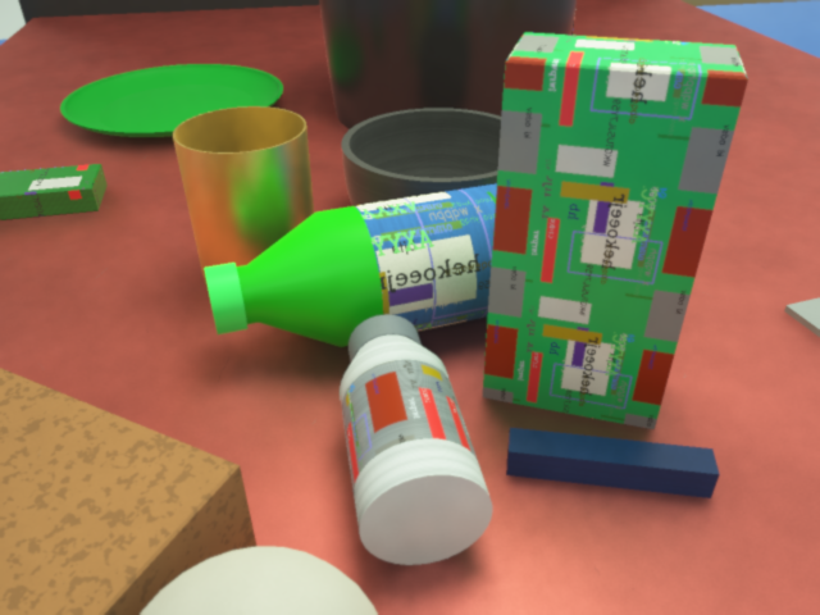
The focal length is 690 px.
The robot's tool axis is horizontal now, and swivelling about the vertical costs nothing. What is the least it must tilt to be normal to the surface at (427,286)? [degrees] 13 deg
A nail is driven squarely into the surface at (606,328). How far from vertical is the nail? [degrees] 90 deg
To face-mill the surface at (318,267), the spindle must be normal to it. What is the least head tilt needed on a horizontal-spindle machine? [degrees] 39 deg
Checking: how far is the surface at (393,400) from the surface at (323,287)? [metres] 0.075 metres
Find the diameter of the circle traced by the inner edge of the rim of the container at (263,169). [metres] 0.061 metres
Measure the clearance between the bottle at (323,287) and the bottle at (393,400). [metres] 0.009 metres
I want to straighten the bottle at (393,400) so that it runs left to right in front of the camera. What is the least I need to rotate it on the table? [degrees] 80 deg
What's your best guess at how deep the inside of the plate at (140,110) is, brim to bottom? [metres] 0.012 metres
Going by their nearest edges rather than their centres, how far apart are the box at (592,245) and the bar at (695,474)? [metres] 0.020 metres
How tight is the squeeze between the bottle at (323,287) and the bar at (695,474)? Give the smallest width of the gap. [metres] 0.067 metres
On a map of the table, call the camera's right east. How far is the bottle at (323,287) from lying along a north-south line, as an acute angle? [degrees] 72 deg
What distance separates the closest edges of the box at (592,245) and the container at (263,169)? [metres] 0.109 metres
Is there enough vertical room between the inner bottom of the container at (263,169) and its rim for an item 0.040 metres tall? yes
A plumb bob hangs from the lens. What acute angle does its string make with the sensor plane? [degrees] 35 deg
